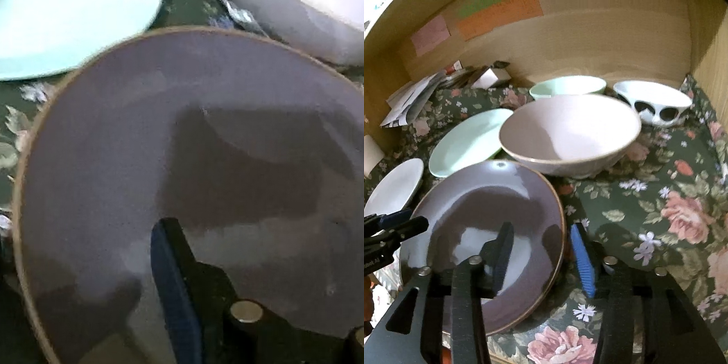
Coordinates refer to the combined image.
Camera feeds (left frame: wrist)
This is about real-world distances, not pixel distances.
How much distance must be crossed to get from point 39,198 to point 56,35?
0.101 metres

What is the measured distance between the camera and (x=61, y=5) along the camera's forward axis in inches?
8.09

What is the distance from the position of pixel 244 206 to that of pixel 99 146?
62 mm

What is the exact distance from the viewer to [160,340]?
0.420 ft

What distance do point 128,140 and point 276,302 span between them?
3.28 inches

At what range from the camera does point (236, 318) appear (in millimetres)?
81

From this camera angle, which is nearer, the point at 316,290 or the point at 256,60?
the point at 316,290

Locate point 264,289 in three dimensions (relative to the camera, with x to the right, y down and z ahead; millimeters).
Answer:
(31, 39, 151)

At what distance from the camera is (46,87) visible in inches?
6.67

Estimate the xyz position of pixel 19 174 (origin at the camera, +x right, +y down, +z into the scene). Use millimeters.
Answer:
(-49, -2, 123)

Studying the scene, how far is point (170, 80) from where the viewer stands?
0.182 m

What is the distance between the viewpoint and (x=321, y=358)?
0.079 metres

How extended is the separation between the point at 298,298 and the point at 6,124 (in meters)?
0.130

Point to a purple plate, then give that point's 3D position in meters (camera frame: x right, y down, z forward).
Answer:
(238, 203), at (0.023, 0.009, 0.169)

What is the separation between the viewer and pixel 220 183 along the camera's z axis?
0.172m

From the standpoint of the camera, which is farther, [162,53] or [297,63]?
[297,63]

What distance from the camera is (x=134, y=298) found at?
133mm

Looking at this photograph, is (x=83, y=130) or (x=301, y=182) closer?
(x=83, y=130)
